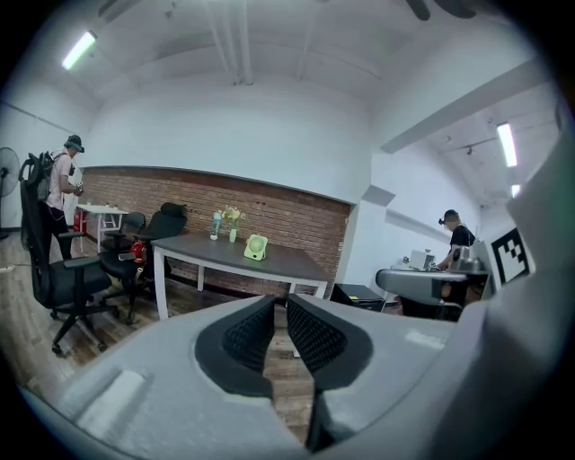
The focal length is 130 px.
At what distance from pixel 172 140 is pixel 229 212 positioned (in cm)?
132.3

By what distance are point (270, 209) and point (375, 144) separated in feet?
5.040

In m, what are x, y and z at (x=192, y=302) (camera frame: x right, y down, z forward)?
(-1.034, 0.825, 1.225)

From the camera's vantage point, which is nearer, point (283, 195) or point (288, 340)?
point (288, 340)

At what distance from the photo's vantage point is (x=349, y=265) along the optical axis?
4.900ft

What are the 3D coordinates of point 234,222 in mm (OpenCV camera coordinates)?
(-496, -58, 1253)

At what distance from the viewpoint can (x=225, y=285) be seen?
62.49 inches

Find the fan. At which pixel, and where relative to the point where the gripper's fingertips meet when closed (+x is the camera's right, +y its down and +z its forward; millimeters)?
(257, 247), offset (-203, 79, 808)

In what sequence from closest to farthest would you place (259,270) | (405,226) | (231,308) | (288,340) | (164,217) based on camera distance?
(231,308) < (259,270) < (288,340) < (164,217) < (405,226)

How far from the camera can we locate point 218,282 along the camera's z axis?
5.164 feet

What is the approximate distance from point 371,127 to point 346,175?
96.7 centimetres

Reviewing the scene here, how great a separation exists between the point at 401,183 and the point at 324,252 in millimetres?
1353

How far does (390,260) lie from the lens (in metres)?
1.589

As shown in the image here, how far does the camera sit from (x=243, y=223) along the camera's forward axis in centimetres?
154.7

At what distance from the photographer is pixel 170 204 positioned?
1.333 metres

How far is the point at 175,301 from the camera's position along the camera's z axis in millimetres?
1132

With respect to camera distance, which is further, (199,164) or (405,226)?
(405,226)

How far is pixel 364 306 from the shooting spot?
42.01 inches
